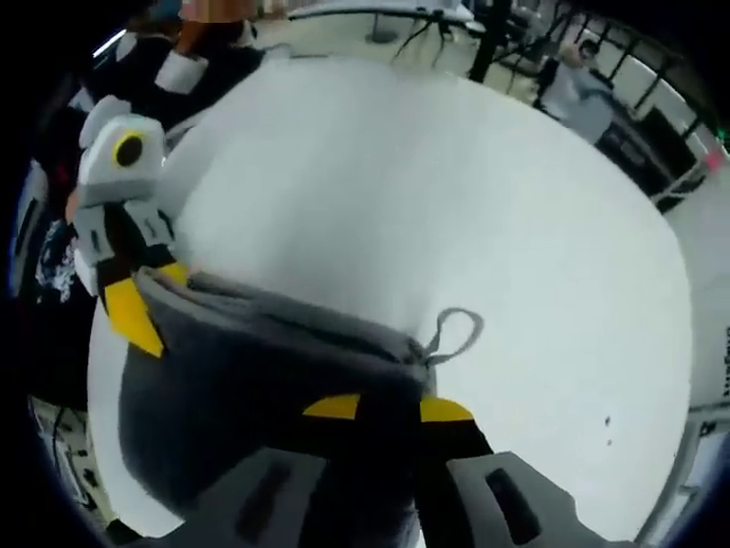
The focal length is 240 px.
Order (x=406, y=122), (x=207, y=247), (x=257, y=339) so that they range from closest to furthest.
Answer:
(x=257, y=339) → (x=207, y=247) → (x=406, y=122)

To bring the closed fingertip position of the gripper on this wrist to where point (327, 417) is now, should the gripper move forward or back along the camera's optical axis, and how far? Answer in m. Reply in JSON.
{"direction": "back", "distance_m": 0.042}

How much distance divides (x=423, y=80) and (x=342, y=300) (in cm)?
34.9

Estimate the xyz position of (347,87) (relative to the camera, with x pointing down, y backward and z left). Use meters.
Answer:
(-0.265, -0.241, 0.044)

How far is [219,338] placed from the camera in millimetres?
130

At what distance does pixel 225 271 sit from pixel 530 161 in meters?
0.334

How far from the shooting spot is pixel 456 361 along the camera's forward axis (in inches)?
5.80

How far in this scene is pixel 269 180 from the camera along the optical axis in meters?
0.182

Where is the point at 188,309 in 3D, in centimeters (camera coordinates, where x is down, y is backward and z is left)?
(1.8, -13.4, 13.8)

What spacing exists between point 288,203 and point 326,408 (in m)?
0.153

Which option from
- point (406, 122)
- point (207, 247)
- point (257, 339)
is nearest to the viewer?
point (257, 339)

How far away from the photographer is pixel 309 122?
211mm

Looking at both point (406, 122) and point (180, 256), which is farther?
point (406, 122)

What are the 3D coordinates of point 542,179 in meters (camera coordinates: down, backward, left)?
(-0.121, -0.212, -0.186)

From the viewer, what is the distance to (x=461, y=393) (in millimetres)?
141

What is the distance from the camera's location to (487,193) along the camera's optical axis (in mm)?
194

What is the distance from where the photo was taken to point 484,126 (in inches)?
9.15

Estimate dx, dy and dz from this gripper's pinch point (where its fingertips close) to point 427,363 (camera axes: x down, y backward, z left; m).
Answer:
(-0.006, -0.018, -0.018)

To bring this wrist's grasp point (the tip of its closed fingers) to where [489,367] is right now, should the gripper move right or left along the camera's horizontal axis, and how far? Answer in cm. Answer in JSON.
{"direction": "right", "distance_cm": 6.4}

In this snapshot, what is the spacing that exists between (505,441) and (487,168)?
0.796 feet

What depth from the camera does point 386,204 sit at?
0.181m

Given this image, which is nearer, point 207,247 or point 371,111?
point 207,247

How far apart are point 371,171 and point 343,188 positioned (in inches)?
1.18

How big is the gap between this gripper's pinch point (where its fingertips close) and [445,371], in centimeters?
3.5

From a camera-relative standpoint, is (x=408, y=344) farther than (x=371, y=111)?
No

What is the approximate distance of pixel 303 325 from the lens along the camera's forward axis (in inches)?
5.73

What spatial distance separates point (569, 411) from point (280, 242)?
275 millimetres
